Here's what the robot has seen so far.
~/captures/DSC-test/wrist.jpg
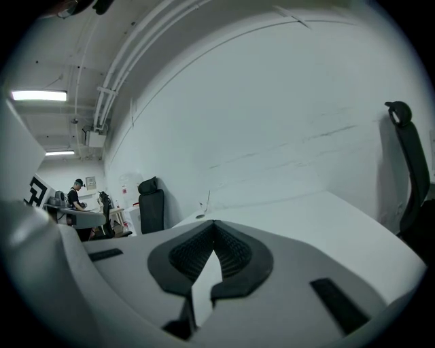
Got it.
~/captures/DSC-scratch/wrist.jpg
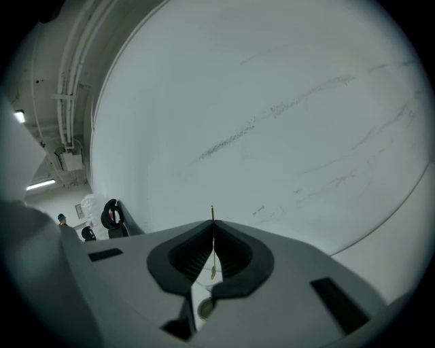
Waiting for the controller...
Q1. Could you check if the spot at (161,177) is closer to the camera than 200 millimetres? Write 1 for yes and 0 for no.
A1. 0

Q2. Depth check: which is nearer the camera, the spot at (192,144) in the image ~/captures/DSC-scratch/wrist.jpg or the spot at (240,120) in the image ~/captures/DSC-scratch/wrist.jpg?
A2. the spot at (240,120) in the image ~/captures/DSC-scratch/wrist.jpg

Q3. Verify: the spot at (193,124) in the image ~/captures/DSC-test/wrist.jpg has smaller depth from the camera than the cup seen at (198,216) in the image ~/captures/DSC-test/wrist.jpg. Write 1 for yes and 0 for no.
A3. 0

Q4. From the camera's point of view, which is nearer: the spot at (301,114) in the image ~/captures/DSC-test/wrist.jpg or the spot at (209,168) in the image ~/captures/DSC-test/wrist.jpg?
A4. the spot at (301,114) in the image ~/captures/DSC-test/wrist.jpg

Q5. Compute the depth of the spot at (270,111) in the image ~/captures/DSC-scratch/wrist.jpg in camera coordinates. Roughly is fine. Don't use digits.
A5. one hundred thirty-two millimetres

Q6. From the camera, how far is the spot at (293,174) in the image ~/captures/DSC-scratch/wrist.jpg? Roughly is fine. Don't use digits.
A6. one hundred thirty-six millimetres

